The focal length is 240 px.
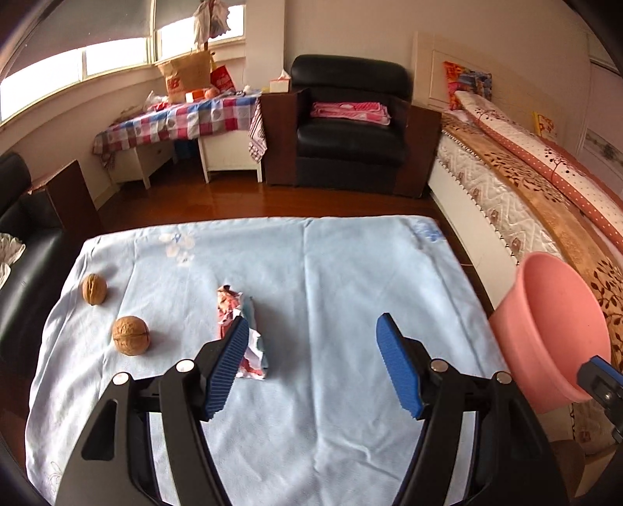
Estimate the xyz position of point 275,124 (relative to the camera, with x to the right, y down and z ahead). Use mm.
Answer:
(-183, -657, 1053)

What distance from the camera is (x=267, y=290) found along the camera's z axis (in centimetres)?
22.4

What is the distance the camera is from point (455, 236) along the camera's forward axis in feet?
3.410

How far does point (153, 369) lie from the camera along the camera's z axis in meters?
0.156

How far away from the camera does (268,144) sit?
3.726ft

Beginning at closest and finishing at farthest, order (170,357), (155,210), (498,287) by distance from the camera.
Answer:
(170,357), (498,287), (155,210)

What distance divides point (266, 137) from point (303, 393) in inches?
47.52

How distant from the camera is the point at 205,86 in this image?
4.045ft

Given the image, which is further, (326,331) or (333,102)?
(333,102)

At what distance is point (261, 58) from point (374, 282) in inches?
71.31

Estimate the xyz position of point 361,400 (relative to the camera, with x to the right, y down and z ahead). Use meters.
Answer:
(0.037, 0.108, 0.154)

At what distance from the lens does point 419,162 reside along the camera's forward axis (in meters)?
1.126

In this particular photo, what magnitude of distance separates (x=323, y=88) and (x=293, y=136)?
1.854 feet

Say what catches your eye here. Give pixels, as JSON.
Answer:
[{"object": "pink bin", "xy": [553, 331]}, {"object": "crumpled wrapper", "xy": [249, 350]}]

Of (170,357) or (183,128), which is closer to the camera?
(170,357)

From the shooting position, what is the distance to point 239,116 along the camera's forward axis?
1.069 metres

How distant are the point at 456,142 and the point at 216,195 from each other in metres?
1.306

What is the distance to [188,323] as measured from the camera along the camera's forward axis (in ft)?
0.631
